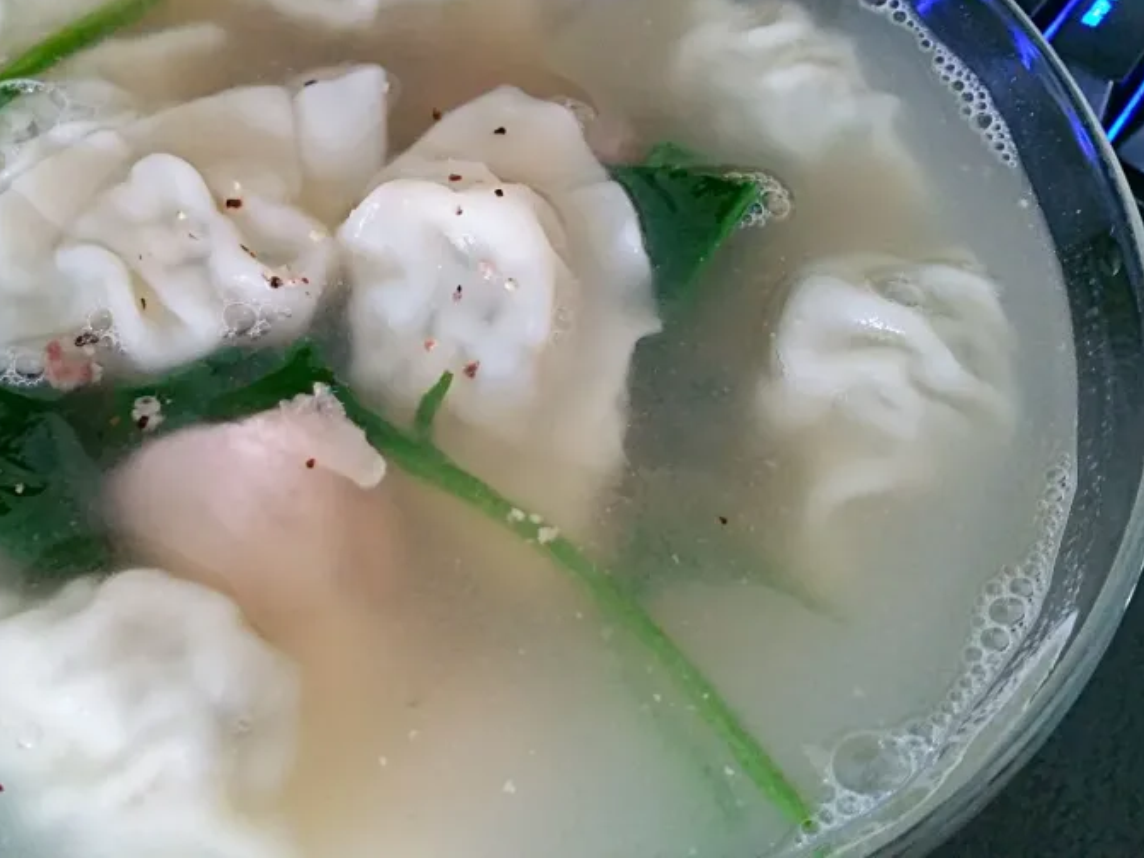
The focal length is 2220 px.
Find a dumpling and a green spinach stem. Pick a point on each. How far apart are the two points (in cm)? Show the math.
Dumpling: pixel (157, 231), depth ≈ 27.5 cm
Green spinach stem: pixel (590, 582), depth ≈ 26.2 cm
Difference across the image ≈ 6.7 cm
Depth difference = 27.5 - 26.2 = 1.3 cm
Distance = √(difference across the image² + depth difference²) = √(6.7² + 1.3²) = 6.8 cm
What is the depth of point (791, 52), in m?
0.302
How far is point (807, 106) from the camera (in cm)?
29.6
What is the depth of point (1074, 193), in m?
0.281
